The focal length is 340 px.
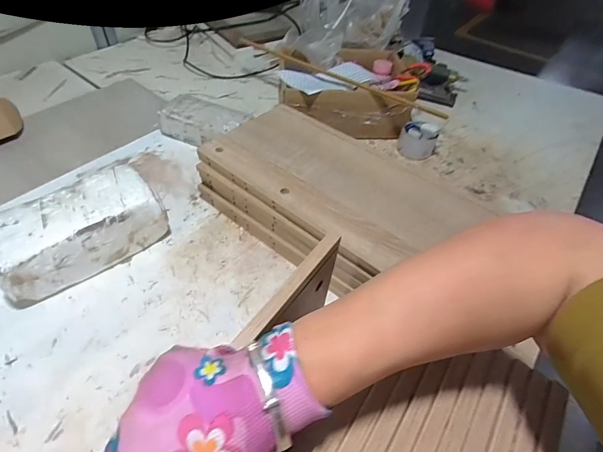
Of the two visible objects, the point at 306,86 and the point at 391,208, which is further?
the point at 306,86

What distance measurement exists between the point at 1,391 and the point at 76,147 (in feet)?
1.85

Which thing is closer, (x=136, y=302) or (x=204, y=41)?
(x=136, y=302)

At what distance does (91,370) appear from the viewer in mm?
455

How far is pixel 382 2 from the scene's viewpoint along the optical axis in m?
1.02

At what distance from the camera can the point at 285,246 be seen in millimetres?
578

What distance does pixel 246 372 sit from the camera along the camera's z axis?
19.5cm

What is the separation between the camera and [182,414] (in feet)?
0.59

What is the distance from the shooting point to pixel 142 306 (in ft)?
1.71

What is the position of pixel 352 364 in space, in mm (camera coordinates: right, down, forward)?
(27, 76, 190)

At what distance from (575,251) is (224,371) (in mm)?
212

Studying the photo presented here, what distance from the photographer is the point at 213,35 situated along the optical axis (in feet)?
3.92

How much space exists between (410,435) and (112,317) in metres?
0.45

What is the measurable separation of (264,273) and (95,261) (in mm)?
268

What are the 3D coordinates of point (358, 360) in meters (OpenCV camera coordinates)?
(0.031, 0.074, 0.191)

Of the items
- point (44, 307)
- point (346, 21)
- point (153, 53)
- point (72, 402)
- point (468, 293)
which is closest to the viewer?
point (468, 293)

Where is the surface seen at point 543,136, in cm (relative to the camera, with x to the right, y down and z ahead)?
(73.0, -27.1, 109.1)

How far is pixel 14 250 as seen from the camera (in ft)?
1.48

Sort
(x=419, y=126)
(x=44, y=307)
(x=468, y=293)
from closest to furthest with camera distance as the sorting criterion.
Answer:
(x=468, y=293) → (x=44, y=307) → (x=419, y=126)

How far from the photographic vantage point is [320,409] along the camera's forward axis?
187mm

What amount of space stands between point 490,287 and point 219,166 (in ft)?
1.62

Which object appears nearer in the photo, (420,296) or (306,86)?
(420,296)

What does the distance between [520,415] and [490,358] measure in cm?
3.9
